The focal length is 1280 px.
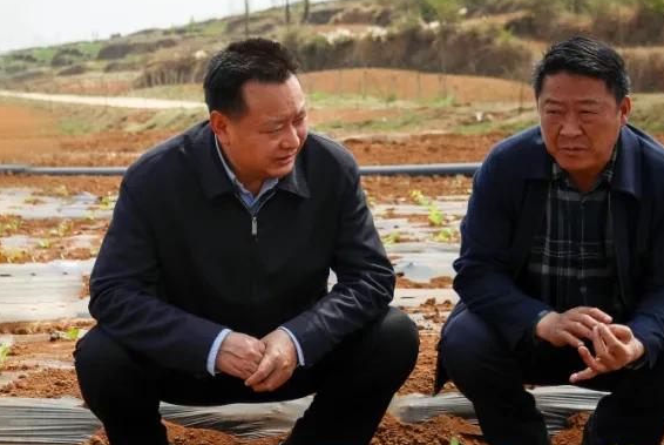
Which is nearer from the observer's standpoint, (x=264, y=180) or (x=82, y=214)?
(x=264, y=180)

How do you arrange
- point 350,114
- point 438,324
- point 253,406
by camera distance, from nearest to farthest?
point 253,406
point 438,324
point 350,114

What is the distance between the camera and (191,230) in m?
3.19

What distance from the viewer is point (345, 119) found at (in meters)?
19.8

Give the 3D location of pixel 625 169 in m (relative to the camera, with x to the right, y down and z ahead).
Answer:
(0.72, -0.13, 3.15)

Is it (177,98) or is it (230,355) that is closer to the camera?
(230,355)

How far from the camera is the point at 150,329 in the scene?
308 cm

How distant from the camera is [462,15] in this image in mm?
33224

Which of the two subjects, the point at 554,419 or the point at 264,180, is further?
the point at 554,419

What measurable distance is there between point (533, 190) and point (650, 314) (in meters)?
0.42

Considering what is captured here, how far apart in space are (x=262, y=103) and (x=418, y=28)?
94.7ft

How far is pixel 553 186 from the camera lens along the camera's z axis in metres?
3.26

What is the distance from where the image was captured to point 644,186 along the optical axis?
3.19 metres

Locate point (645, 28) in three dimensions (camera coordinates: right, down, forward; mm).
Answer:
(7056, -4347, 29231)

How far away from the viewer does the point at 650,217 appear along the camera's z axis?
126 inches

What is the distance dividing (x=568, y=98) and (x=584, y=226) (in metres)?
0.37

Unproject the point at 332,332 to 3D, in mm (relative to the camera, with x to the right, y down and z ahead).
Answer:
(1, 270, 3124)

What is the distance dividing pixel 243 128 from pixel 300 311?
54 centimetres

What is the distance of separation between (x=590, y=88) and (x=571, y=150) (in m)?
0.16

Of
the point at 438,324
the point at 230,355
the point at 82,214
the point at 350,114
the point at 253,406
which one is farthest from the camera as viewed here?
the point at 350,114

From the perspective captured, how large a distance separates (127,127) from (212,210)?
1952cm

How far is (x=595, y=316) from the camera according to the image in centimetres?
307

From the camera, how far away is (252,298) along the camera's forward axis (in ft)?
10.6
